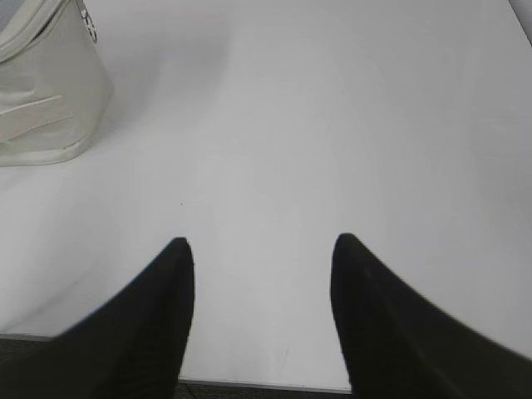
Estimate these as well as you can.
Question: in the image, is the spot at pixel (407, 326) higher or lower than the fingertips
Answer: Lower.

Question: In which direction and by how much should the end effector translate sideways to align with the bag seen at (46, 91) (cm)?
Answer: Left 17.8 cm.

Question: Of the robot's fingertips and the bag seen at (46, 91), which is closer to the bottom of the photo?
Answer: The robot's fingertips.

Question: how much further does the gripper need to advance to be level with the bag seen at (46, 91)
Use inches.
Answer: 9.9 in.

